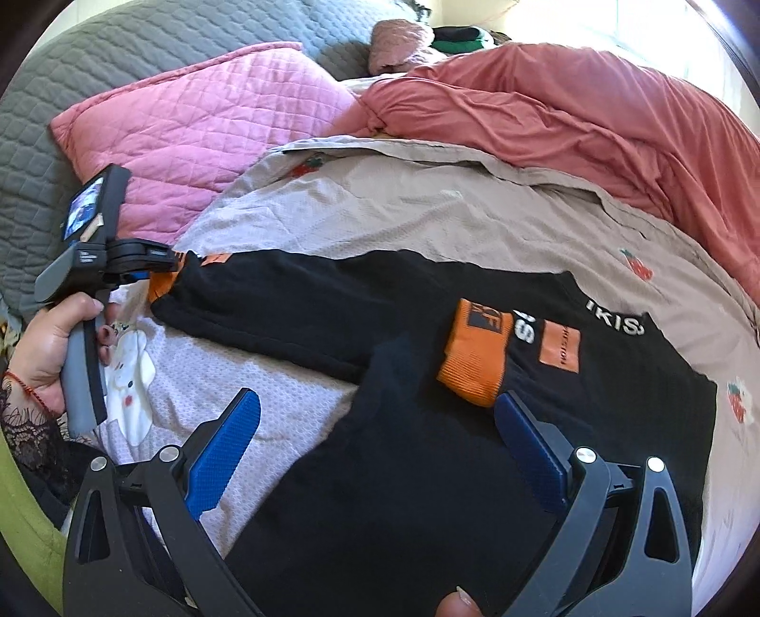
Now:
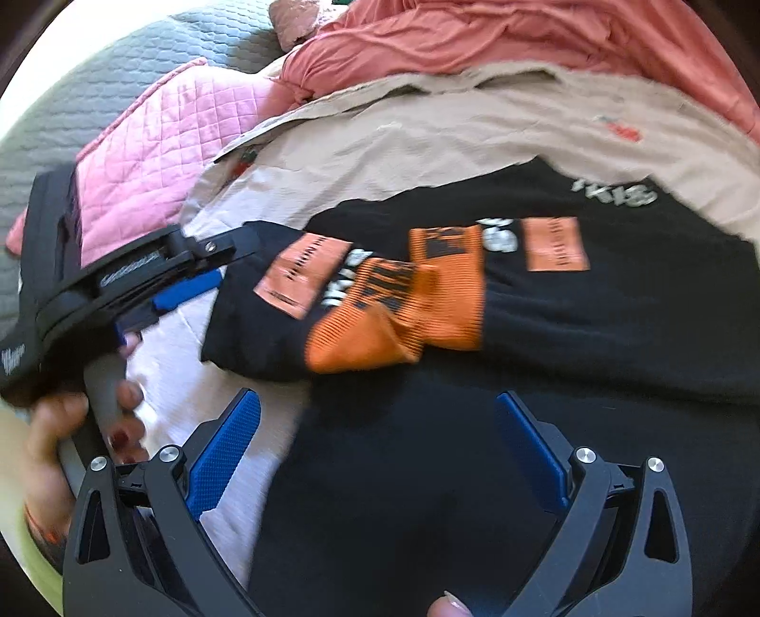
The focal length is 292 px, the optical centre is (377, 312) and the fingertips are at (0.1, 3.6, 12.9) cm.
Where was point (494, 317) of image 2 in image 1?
[508, 387]
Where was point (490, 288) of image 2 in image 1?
[510, 365]
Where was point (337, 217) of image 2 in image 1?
[397, 263]
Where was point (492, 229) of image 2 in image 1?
[522, 321]
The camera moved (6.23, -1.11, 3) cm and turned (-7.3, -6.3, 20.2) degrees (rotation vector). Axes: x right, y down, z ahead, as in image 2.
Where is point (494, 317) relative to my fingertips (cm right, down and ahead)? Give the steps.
Match in image 1: (508, 387)
Lens distortion: too large to triangulate
Estimated depth ≈ 15.2 cm
Right of the camera ≈ 6.5 cm
Down from the camera ≈ 0.3 cm
From the fingertips = (right, down, depth) - fingertips = (6.5, 0.3, 15.2) - (0.1, 3.6, 12.9) = (6.4, -3.3, 2.3) cm
Is that point where the fingertips would close? no
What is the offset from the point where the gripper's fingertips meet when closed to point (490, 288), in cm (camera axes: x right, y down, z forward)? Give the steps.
Match in image 1: (510, 365)
Lens distortion: too large to triangulate
Estimated depth ≈ 17.0 cm
Right of the camera ≈ 7.0 cm
Down from the camera ≈ -1.5 cm
From the fingertips = (right, down, depth) - fingertips = (7.0, -1.5, 17.0) - (0.1, 3.6, 12.9) = (6.9, -5.1, 4.1) cm
Is that point where the fingertips would close? no
